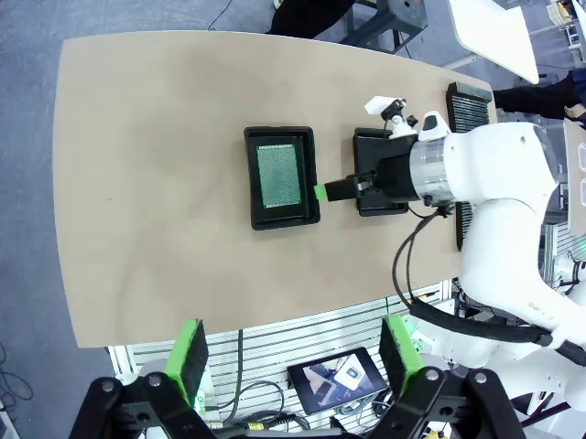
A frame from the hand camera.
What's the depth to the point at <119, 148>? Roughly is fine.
0.52 metres
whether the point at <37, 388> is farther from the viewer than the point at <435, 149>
yep
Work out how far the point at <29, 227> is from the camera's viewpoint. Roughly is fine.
1.12 metres
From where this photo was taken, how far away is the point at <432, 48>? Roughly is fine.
1.96 metres
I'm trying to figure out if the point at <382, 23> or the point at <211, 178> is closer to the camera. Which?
the point at <211, 178>
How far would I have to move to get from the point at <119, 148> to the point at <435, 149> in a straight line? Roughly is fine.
0.51 metres
